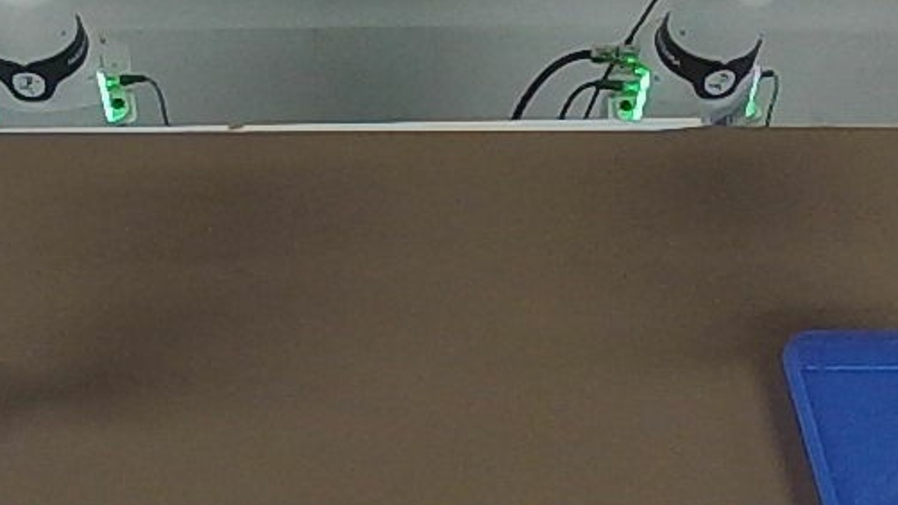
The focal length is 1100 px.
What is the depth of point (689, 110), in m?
1.356
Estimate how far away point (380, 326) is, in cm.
109.2
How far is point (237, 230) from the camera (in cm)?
115.9
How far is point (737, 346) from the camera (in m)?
1.075
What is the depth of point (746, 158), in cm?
122.3
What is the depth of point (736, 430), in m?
1.023
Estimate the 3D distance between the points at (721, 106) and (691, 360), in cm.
43.7
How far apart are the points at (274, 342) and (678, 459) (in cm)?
39.8
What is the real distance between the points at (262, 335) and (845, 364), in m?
0.563
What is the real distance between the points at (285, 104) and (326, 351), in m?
1.073
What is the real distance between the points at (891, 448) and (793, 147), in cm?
39.0
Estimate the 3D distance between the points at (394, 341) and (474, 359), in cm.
8.1
